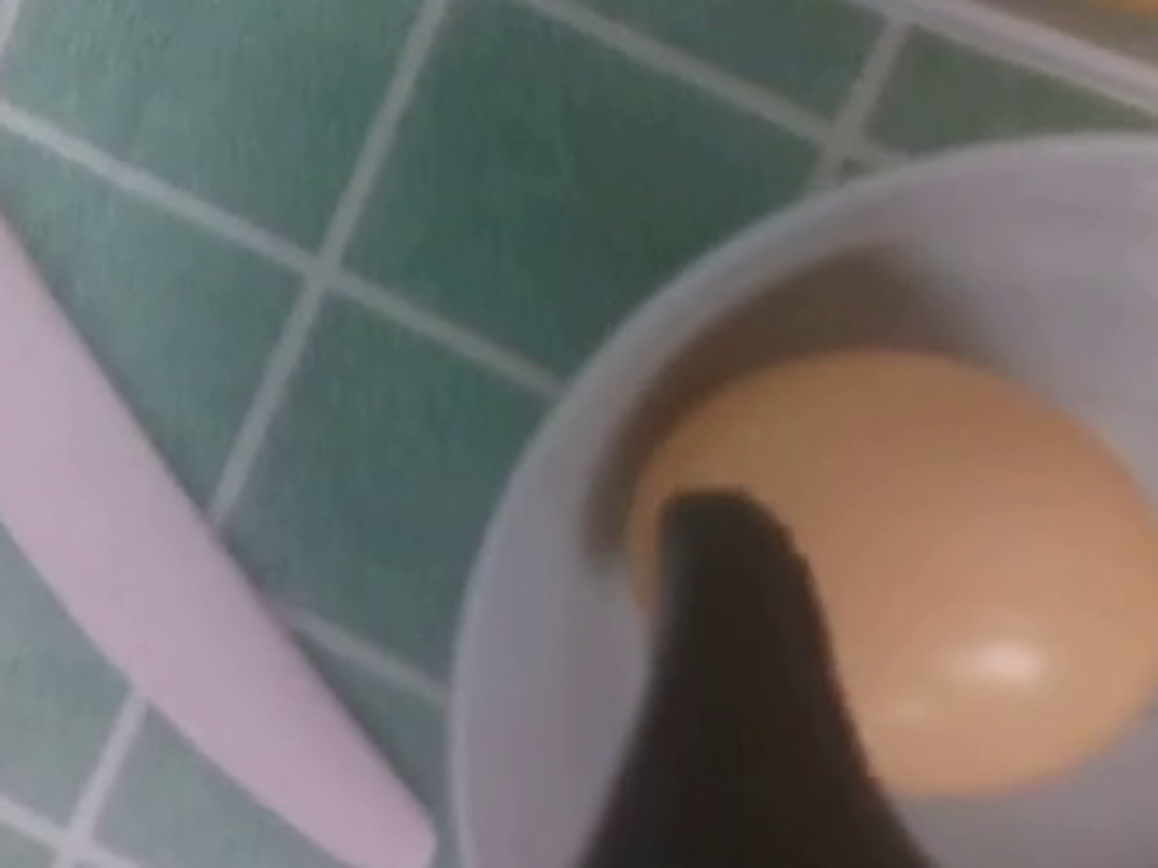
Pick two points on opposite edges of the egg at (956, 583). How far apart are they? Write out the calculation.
Physical size ~ 5.1 cm
Opposite edges: (708, 399), (1138, 718)
Apparent size = sqrt((1138 - 708)**2 + (718 - 399)**2) = 535 px
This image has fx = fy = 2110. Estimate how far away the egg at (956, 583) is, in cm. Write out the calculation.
Depth = focal length * physical size / apparent size = 2110 * 5.1 / 535 = 20.1 cm
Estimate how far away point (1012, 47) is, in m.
0.228
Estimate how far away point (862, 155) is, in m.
0.233
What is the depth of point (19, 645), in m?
0.263
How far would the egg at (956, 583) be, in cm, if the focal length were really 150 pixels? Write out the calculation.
Depth = focal length * physical size / apparent size = 150 * 5.1 / 535 = 1.4 cm
